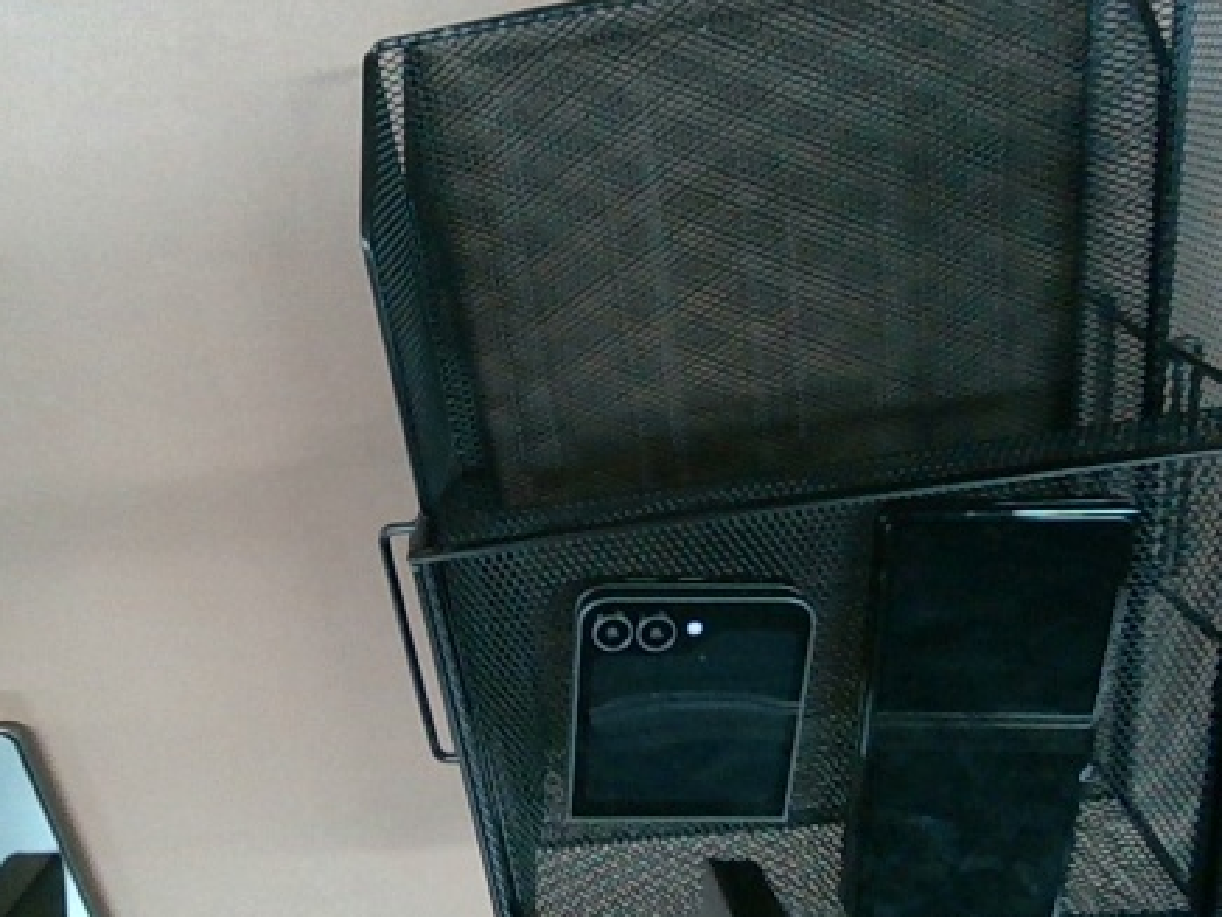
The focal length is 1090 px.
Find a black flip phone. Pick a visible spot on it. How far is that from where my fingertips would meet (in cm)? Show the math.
Where the fingertips would meet: pixel (395, 887), depth ≈ 16.4 cm
Black flip phone: pixel (999, 593), depth ≈ 31.7 cm
Ahead = object depth − fingertip depth = 31.7 − 16.4 = 15.3 cm
Right of the fingertips ≈ 16.7 cm
Down from the fingertips ≈ -3.0 cm
Straight-line distance = √(ahead² + right² + down²) = √(15.3² + 16.7² + (-3.0)²) = 22.8 cm
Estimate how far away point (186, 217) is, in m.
0.432
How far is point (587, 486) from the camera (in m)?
0.461
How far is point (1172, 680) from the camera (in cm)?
36.9
